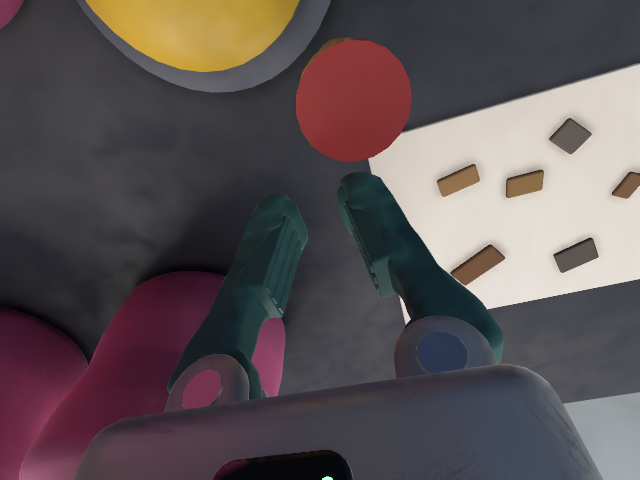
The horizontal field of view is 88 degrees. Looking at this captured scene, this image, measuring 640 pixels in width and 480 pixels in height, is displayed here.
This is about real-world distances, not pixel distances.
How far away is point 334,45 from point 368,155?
2.3cm

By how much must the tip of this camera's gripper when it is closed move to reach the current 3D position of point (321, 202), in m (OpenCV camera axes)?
(0.000, -0.009, 0.060)

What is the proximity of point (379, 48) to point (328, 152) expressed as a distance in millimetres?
22

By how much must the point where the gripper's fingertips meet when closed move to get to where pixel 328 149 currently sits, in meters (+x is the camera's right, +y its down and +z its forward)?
(0.001, -0.009, -0.048)

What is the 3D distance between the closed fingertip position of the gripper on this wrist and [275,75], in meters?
0.061

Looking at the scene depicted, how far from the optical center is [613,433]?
1550 mm

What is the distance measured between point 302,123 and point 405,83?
22 mm

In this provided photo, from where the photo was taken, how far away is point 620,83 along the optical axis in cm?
14.7

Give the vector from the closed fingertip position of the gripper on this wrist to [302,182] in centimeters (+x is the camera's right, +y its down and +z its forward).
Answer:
(-1.0, -1.9, 5.3)

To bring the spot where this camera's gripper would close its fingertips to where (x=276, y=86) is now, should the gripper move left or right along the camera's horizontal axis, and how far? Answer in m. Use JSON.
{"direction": "left", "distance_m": 0.020}

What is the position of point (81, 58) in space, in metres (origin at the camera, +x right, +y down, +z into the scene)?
(-0.101, -0.077, 0.141)

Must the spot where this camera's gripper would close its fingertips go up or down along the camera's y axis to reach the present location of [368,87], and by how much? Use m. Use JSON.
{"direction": "up", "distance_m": 0.019}

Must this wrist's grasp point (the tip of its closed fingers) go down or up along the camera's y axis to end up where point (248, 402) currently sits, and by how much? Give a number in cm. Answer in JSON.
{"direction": "down", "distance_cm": 3.7}

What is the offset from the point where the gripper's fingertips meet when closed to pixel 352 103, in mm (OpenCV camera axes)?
(6, -17, -54)

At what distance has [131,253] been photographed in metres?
0.201

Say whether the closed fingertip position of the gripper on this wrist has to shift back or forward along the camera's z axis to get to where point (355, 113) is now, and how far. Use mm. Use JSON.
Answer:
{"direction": "back", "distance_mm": 53}

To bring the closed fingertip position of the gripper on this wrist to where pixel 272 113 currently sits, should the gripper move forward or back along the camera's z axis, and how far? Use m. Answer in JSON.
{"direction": "forward", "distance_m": 0.032}

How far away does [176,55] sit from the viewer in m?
0.116

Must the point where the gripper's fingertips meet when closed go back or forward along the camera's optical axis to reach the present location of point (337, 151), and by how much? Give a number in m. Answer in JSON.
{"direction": "back", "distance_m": 0.048}

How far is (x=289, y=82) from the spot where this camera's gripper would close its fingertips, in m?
0.065
